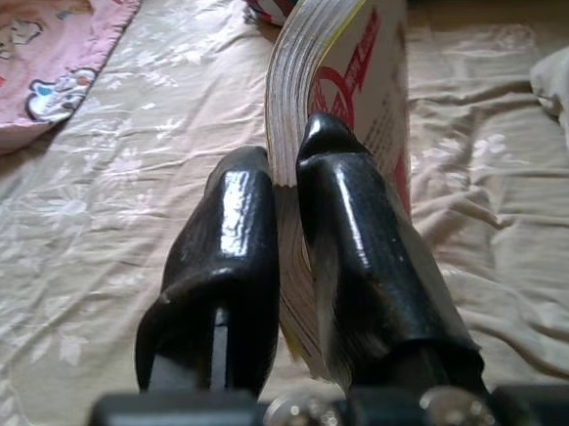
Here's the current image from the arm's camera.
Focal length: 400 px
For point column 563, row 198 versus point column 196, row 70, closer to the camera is point column 563, row 198.
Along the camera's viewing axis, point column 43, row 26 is 100 centimetres out.
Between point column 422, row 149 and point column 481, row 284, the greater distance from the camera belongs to point column 422, row 149.
